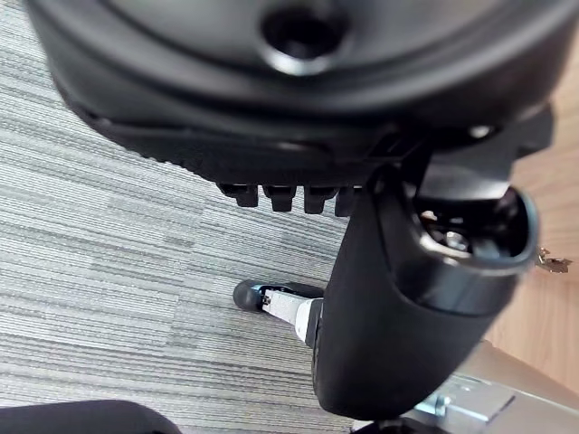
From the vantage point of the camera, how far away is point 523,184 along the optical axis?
316mm

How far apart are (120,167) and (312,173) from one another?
50.0cm

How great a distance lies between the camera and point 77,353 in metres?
0.412

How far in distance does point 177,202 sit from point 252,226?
0.446 feet

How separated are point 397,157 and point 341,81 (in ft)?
0.066

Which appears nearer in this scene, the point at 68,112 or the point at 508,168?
the point at 508,168

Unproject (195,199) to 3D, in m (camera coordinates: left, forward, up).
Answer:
(0.188, 0.478, 0.056)

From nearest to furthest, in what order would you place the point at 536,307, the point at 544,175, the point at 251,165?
the point at 251,165 → the point at 544,175 → the point at 536,307

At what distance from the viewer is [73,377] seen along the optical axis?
0.407m

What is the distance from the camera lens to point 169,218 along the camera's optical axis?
464mm

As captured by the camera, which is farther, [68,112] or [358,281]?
[68,112]

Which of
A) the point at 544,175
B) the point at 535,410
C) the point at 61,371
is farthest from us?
the point at 61,371

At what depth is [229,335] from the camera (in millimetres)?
475

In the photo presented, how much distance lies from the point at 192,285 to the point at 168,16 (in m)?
0.479

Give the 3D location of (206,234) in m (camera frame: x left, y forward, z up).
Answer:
(0.168, 0.479, -0.007)

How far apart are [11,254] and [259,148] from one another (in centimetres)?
55.4

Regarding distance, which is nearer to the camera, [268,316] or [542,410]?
[542,410]

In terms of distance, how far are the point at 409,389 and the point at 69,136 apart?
0.577m

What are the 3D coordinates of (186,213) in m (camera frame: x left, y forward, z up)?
(0.201, 0.472, 0.030)

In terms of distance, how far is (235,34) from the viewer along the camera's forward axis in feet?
0.122

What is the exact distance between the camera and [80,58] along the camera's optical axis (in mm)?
40

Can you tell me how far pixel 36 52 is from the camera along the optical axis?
430 millimetres

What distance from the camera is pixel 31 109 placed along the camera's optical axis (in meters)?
0.421
